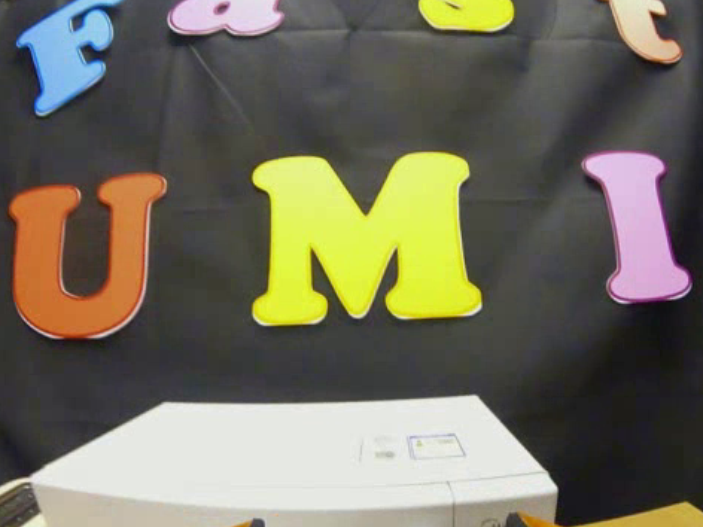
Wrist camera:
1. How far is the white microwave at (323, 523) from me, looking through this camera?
254 mm
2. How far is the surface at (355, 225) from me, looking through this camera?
709 mm
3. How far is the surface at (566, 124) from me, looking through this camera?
728 mm
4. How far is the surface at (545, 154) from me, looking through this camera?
724 mm
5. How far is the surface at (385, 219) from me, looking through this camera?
711 mm
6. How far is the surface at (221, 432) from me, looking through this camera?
407 mm
